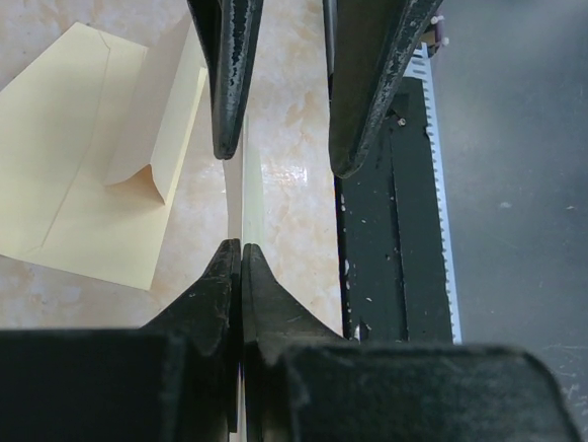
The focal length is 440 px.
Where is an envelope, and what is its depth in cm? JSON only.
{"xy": [56, 168], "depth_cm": 37.0}
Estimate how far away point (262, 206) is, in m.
0.42
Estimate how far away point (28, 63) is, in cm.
38.4
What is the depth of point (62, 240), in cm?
35.9
